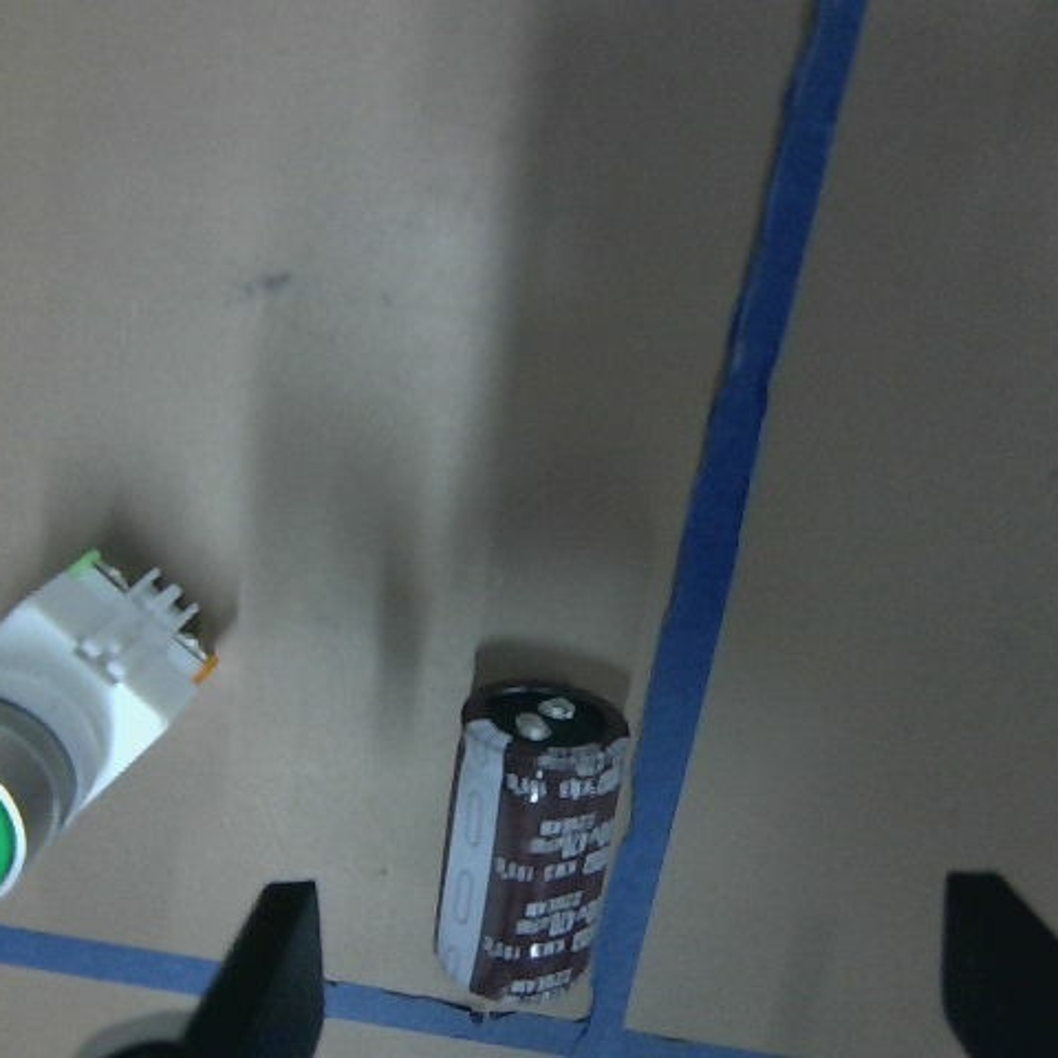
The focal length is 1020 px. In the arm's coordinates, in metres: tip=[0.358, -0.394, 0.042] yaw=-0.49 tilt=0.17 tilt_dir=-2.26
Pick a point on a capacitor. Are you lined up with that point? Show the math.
Capacitor: at (541, 761)
Going straight down, the gripper lands at: (617, 825)
Gap right in the image ≈ -0.013 m
Gap up in the image ≈ 0.017 m
Image right, in the arm's axes = (cos(yaw), sin(yaw)) = (cos(-0.49), sin(-0.49)) = (0.882, -0.471)
Image up, in the arm's axes = (-sin(yaw), cos(yaw)) = (0.471, 0.882)
Move = gap right * image right + gap up * image up = -0.013 * (0.882, -0.471) + 0.017 * (0.471, 0.882) = (-0.003, 0.021) m
Goal = tip + move = (0.358, -0.394) + (-0.003, 0.021) = (0.355, -0.373) m
Distance to move = sqrt((-0.003)^2 + 0.021^2) = 0.021 m
Lined up (within 0.02 m)? 0.021 >= 0.02, so no
